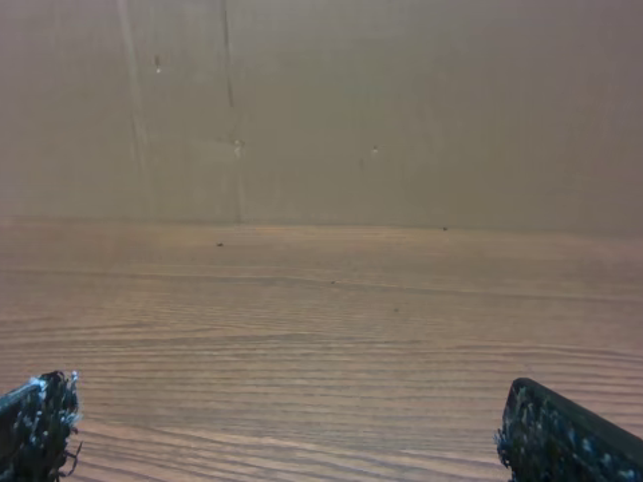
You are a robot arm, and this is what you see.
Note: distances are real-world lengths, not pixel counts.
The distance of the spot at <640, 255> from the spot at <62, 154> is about 31.6 inches.
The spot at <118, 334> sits 16.2 inches from the camera.
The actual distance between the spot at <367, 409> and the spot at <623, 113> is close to 19.4 inches.
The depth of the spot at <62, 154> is 24.9 inches.
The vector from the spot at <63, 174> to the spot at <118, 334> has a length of 14.4 inches.
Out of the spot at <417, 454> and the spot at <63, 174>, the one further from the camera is the spot at <63, 174>.
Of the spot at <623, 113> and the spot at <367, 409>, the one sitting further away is the spot at <623, 113>.
